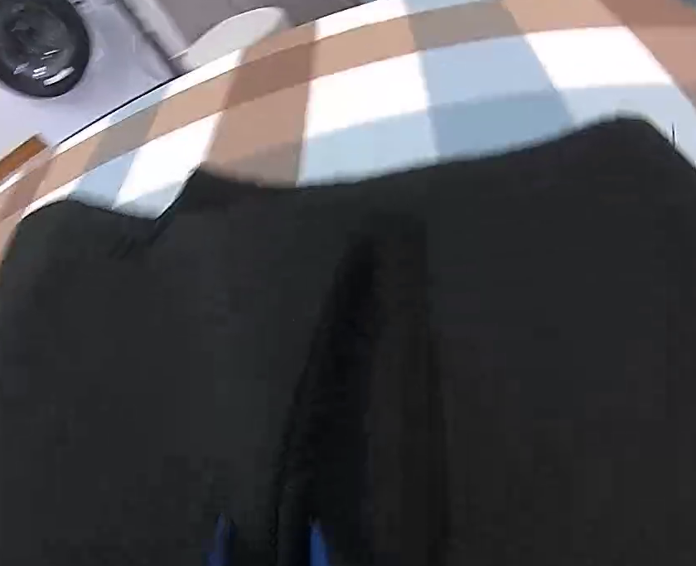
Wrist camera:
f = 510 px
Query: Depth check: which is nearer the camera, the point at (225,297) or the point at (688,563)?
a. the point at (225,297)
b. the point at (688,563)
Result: b
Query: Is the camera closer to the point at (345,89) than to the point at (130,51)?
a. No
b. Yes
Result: b
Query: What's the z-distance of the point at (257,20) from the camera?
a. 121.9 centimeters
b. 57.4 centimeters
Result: a
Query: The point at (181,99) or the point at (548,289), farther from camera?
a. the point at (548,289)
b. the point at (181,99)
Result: b
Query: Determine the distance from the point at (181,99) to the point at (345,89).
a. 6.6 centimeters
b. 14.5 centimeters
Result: b
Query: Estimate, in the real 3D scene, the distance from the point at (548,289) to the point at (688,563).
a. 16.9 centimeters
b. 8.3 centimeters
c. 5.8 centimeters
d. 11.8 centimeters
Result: b
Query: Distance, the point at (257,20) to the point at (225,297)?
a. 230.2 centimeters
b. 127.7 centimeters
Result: b
